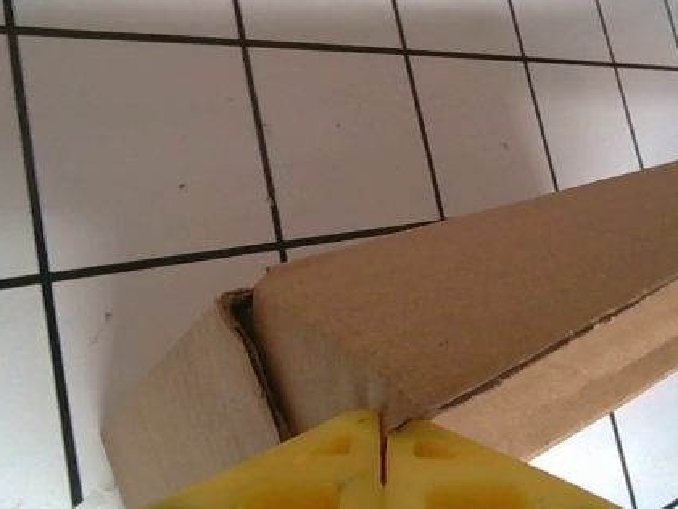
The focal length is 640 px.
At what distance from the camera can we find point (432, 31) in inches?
14.51

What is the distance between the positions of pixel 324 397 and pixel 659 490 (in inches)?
14.86

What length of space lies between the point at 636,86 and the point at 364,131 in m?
0.262

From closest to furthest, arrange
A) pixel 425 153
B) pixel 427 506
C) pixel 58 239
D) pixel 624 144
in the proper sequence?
pixel 427 506, pixel 58 239, pixel 425 153, pixel 624 144

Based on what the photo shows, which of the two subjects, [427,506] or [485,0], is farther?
[485,0]

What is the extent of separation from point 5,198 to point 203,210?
0.251 ft

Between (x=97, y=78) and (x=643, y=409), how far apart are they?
0.370 meters

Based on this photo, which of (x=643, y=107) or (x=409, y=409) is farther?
(x=643, y=107)

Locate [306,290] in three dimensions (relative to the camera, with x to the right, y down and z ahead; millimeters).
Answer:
(-6, 7, 121)

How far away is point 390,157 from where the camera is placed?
337mm

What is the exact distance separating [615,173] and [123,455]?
36.4 centimetres

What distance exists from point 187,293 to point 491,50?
0.248 metres

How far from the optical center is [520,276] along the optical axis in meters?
0.124

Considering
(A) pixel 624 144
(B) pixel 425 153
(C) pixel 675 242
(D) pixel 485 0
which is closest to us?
(C) pixel 675 242

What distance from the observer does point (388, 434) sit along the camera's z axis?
85mm

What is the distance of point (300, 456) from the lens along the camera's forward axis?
0.080 m

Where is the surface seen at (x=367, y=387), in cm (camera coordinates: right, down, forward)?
(0.4, 2.0, 9.6)

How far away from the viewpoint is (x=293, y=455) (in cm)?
8.0

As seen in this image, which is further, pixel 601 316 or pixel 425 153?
pixel 425 153

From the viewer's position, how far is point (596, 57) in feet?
1.474

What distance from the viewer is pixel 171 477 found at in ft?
0.596

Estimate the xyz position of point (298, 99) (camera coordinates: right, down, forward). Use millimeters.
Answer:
(-20, -77, 315)

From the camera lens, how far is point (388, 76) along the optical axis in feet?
1.136
